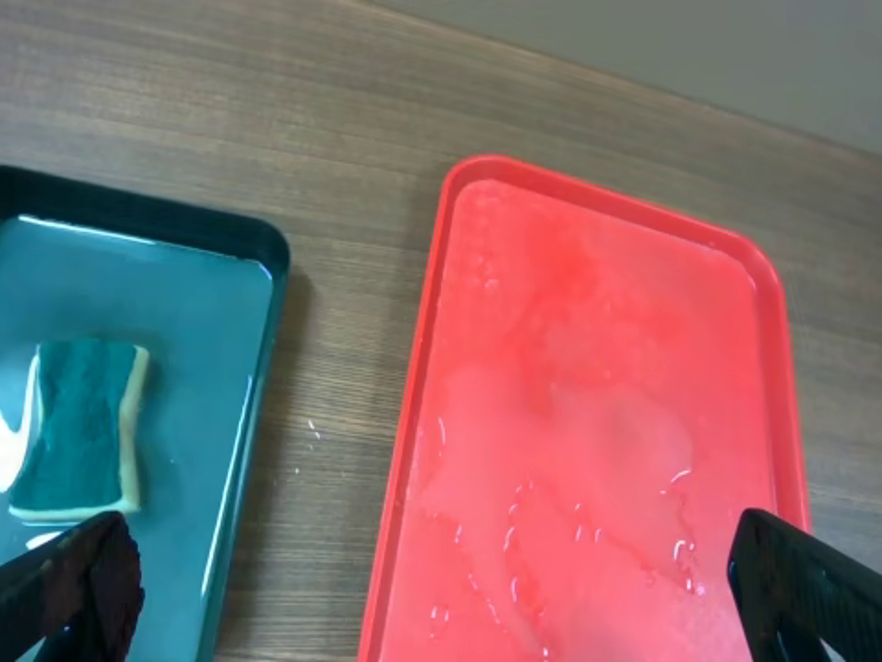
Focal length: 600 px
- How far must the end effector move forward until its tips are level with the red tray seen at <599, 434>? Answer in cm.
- The axial distance from the jaws to the red tray seen at <599, 434> is 26.6 centimeters.
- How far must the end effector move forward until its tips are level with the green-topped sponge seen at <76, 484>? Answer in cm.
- The axial distance from the jaws to the green-topped sponge seen at <76, 484> is 15.5 centimeters.
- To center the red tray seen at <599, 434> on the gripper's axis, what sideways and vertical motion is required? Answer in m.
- The in-plane displacement from the gripper axis to the red tray seen at <599, 434> amounts to 0.114 meters to the right and 0.171 meters down.
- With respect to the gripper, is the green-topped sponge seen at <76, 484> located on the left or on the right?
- Relative to the end effector, the green-topped sponge seen at <76, 484> falls on the left.
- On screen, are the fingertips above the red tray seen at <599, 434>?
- No.
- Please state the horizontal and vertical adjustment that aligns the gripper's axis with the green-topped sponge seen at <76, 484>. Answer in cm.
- In the tool frame, pointing the fingers straight at the green-topped sponge seen at <76, 484> calls for a shift of 17.5 centimeters to the left and 12.1 centimeters down.
